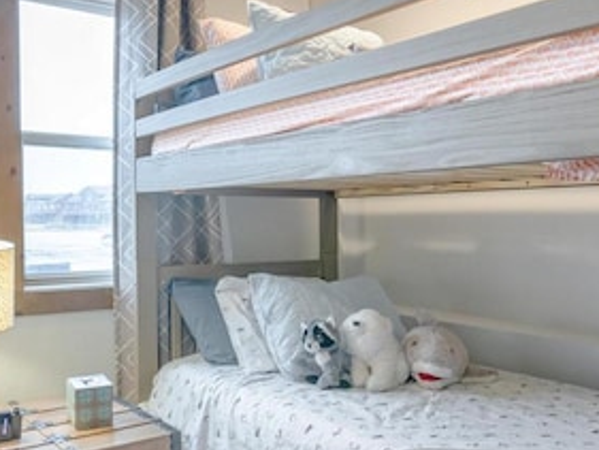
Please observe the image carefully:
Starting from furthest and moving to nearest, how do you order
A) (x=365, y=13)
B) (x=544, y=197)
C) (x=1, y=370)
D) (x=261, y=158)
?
1. (x=544, y=197)
2. (x=1, y=370)
3. (x=261, y=158)
4. (x=365, y=13)

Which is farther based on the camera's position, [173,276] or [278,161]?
[173,276]

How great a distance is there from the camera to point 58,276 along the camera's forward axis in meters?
2.37

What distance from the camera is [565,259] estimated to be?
2.44m

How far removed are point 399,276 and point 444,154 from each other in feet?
5.51

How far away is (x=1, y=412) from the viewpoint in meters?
1.70

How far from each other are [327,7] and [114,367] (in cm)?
157

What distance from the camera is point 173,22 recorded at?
248 cm

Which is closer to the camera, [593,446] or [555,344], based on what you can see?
[593,446]

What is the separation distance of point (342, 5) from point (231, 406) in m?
1.20

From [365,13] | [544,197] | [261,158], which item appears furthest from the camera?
[544,197]

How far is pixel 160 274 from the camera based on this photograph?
2.45 metres

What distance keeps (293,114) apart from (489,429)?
0.95 metres

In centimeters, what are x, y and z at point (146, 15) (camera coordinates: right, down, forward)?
(-60, -80, 241)

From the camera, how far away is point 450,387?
208cm

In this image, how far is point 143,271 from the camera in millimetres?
2354

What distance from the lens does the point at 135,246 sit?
7.62 feet

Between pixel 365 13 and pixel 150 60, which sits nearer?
pixel 365 13

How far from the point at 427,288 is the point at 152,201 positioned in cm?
127

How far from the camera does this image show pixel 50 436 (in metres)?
1.75

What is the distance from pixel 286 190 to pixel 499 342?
1.03 m

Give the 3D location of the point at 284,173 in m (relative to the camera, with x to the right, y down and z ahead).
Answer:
(-0.05, -0.13, 1.70)

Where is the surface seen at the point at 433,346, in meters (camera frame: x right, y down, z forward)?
(0.41, 0.39, 2.10)
